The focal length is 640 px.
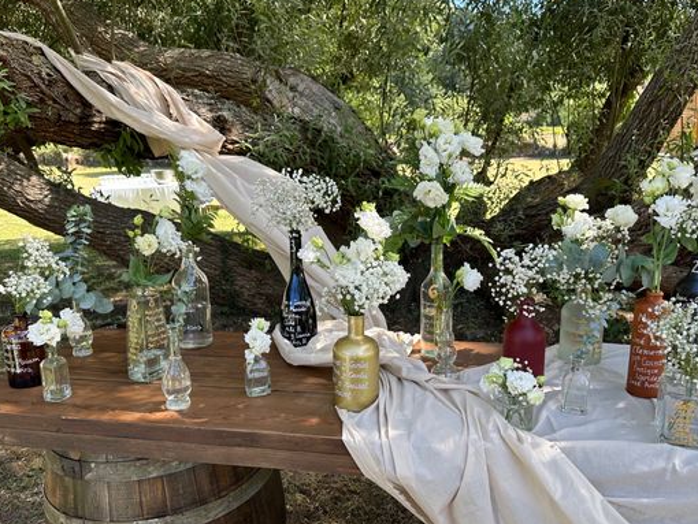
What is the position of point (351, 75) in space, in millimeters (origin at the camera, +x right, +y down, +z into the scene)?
(16, -1317, 4565)

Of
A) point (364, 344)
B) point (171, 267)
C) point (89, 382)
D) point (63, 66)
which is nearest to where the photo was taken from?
point (364, 344)

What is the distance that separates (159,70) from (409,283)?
224 centimetres

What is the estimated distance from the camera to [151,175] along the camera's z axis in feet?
14.6

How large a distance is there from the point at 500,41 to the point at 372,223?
2.62 m

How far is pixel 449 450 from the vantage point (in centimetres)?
154

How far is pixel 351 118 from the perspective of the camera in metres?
4.12

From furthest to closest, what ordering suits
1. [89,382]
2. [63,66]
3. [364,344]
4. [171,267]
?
[171,267]
[63,66]
[89,382]
[364,344]

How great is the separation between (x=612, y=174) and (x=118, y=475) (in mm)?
3057

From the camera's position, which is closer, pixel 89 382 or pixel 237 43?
pixel 89 382

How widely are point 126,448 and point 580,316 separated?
4.62ft

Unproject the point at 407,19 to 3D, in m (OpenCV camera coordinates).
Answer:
(0.36, -1.50, 3.99)

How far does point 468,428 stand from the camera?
1.58 m

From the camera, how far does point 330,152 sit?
401 cm

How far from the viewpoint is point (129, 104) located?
10.9 ft

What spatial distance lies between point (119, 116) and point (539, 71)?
2487mm

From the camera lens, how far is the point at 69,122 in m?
3.77

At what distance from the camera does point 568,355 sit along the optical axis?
2.08 m

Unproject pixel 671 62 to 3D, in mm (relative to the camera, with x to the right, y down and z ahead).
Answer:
(1629, -1007, 3228)

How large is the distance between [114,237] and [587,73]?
3400mm

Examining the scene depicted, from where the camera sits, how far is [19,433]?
1.78 meters

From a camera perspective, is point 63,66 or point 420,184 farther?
point 63,66

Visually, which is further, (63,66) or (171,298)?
(63,66)
